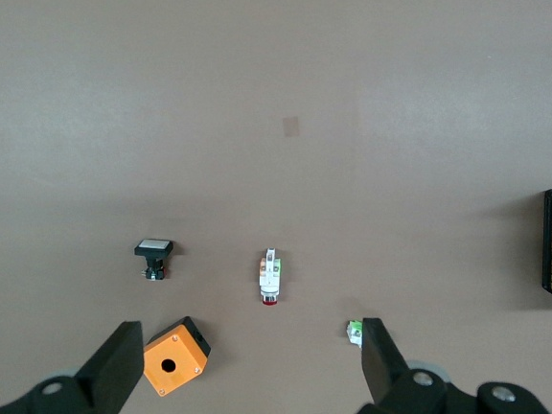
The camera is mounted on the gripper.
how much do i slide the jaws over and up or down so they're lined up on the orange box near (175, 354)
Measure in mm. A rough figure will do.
139 mm to the left and 211 mm down

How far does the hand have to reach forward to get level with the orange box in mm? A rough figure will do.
356 mm

